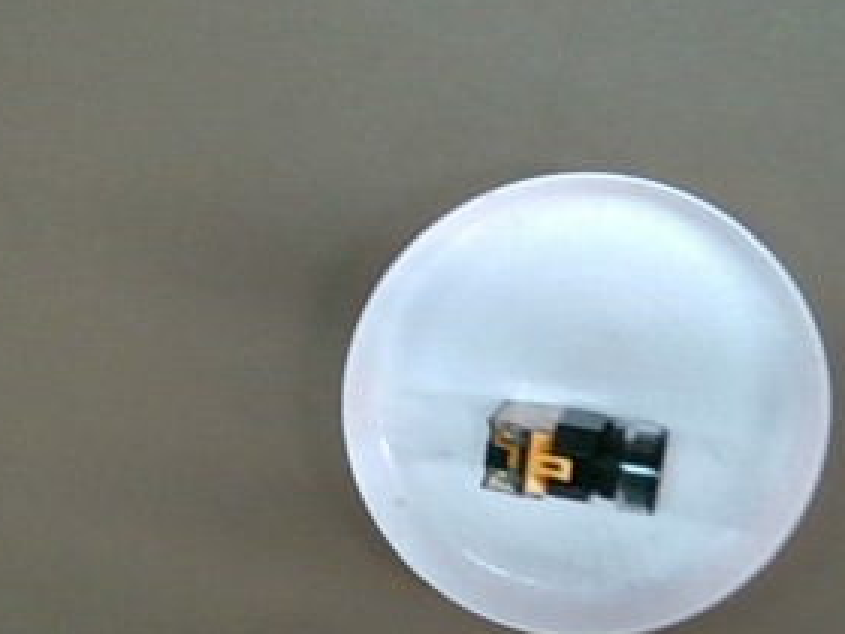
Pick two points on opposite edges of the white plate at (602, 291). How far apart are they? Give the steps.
Physical size ≈ 18.4 cm
Edges: (345, 404), (828, 404)
Apparent size = 828 − 345 = 483 px
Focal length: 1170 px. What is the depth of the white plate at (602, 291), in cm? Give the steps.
Distance from the camera = focal length × physical size / apparent size = 1170 × 18.4 / 483 = 44.6 cm
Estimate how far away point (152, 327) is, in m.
0.48
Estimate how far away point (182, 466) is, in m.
0.50
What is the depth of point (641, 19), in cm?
42.3
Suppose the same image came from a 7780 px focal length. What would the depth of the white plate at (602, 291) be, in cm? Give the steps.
Distance from the camera = focal length × physical size / apparent size = 7780 × 18.4 / 483 = 296.4 cm
